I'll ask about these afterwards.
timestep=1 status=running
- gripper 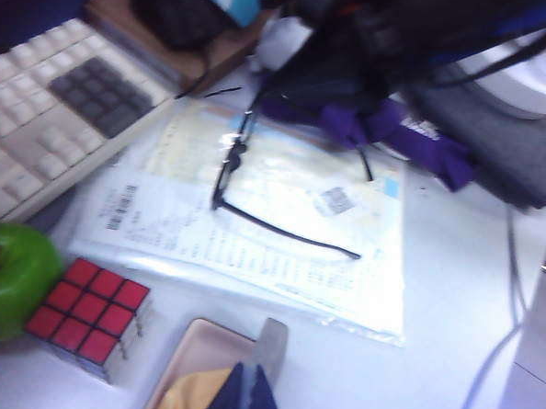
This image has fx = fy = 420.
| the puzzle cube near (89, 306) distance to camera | 11.2 inches |
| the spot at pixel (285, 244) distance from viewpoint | 15.4 inches |
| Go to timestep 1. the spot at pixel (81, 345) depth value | 10.7 inches |
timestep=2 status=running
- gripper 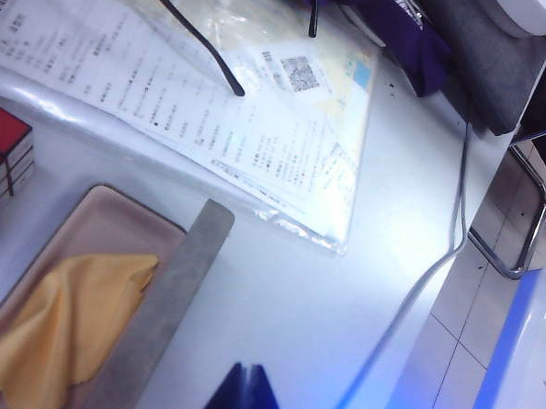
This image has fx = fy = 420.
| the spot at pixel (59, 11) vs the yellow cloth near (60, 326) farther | The spot at pixel (59, 11) |
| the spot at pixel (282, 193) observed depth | 12.2 inches |
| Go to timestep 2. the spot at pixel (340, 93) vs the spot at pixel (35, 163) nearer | The spot at pixel (35, 163) |
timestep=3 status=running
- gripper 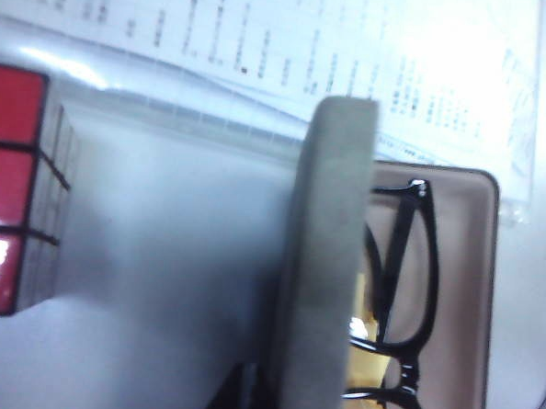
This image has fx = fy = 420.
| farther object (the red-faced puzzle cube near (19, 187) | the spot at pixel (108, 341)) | The spot at pixel (108, 341) |
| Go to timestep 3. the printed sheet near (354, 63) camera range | 7.4 inches |
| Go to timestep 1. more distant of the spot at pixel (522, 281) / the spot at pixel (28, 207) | The spot at pixel (522, 281) |
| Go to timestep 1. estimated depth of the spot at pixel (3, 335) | 11.1 inches |
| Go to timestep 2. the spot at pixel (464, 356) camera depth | 49.7 inches |
